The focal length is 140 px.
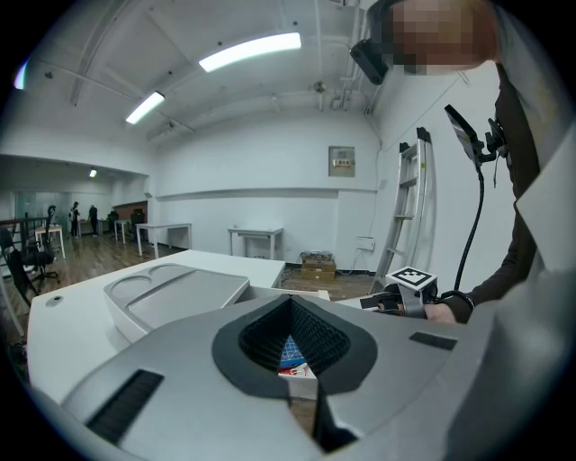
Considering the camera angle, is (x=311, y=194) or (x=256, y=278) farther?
(x=311, y=194)

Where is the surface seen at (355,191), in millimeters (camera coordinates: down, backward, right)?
(-645, -2117, 1090)

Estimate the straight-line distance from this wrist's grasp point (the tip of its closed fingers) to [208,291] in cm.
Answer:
18.3

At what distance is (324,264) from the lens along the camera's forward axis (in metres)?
2.120

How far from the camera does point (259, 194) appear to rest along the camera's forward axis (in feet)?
8.116

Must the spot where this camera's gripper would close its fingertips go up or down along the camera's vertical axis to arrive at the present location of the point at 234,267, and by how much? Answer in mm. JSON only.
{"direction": "down", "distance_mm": 103}

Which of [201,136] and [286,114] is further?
[201,136]

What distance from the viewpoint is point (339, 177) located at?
83.81 inches

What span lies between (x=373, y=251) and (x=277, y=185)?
203.8 centimetres

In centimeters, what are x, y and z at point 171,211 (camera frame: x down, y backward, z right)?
(-49.2, -291.9, -313.1)

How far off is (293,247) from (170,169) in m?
3.717

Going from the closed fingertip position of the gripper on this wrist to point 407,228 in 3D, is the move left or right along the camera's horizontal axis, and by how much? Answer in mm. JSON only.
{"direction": "right", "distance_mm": 1387}

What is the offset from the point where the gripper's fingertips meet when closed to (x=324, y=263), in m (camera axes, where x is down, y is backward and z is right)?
(0.490, -2.014, 0.546)

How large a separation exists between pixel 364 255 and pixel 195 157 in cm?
408.0

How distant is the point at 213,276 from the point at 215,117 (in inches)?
137.67

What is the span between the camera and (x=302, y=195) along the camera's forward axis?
2.345m

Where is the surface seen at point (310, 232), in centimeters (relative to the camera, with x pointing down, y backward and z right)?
(5.4, -239.5, 35.5)

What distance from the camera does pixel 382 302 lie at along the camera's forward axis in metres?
0.151

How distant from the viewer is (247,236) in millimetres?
2049

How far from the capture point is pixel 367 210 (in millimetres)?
2104

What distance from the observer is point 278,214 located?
8.046 ft

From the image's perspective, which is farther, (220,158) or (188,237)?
(188,237)

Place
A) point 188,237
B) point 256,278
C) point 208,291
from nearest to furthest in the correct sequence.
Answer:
point 208,291
point 256,278
point 188,237

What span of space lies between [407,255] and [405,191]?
757 millimetres

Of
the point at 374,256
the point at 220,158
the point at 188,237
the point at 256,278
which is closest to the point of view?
the point at 256,278

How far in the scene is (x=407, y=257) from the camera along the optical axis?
94.8 centimetres

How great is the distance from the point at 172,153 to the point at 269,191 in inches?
120.07
